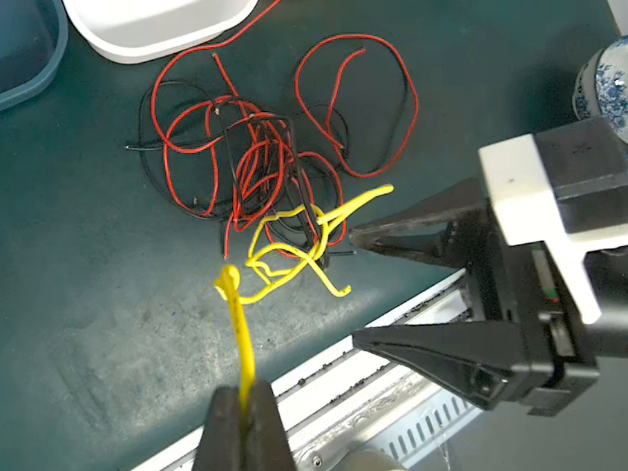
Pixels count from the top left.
[request] Report the depth value at the surface at <509, 297>.
[reply] About 10 in
[request] Report the depth value at the surface at <69, 456>.
[reply] About 15 in
[request] Report the depth value at the surface at <325, 104>.
[reply] About 18 in
[request] Report the depth value at the surface at <382, 26>.
[reply] About 19 in
